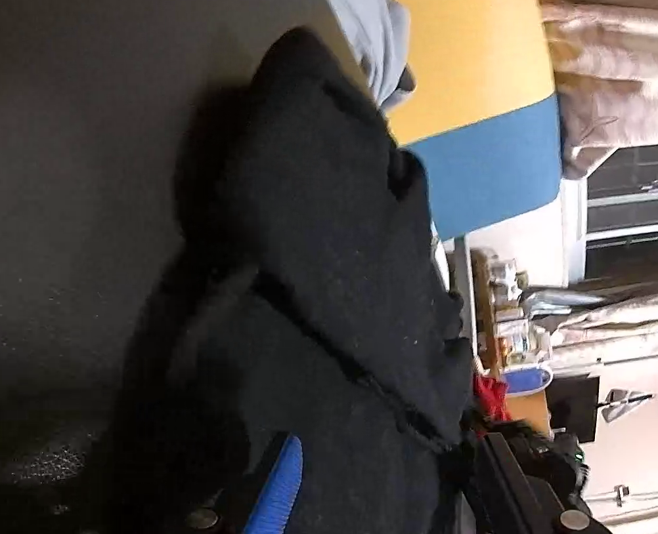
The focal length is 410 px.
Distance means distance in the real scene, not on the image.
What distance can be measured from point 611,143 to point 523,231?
626mm

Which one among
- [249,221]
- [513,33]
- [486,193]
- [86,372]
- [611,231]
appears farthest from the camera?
[611,231]

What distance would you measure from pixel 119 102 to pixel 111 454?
0.10m

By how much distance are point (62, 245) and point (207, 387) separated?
6.5 cm

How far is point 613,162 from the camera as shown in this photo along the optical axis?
134.3 centimetres

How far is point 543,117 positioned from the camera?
95.0 cm

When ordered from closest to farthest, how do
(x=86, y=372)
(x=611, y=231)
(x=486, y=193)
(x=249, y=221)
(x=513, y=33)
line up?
(x=86, y=372) < (x=249, y=221) < (x=513, y=33) < (x=486, y=193) < (x=611, y=231)

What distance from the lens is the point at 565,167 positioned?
109.2cm

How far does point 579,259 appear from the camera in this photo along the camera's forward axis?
1630 millimetres

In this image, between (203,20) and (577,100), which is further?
(577,100)

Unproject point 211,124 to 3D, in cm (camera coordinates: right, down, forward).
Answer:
(-4.9, -5.9, 15.5)

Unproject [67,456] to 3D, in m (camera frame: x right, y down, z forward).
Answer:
(-0.063, 0.040, 0.073)

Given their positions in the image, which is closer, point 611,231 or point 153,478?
point 153,478

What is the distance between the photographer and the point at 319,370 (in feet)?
0.63

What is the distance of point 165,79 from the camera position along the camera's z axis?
0.432ft

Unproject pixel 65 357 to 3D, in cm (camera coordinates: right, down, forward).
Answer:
(-6.4, 1.8, 8.1)

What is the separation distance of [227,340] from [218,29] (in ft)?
0.47

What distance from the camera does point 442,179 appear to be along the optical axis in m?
1.06

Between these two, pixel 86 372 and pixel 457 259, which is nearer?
pixel 86 372

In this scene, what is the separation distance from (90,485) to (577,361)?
223.4 centimetres

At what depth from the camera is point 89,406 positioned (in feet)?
0.27

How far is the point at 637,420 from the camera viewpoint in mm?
2379

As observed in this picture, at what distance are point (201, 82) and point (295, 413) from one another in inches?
5.70
